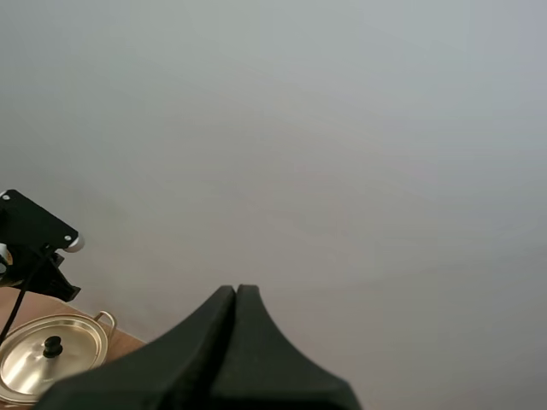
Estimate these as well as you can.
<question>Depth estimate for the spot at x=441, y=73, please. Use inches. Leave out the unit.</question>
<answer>14.4</answer>
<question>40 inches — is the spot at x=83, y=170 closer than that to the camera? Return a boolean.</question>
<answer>true</answer>
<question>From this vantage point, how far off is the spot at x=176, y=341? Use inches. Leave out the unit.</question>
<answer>2.9</answer>
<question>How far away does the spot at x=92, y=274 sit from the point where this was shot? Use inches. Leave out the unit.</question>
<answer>26.2</answer>
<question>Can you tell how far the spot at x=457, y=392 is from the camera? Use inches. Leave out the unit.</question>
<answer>20.2</answer>
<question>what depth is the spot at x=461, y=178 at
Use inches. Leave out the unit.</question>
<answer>15.8</answer>
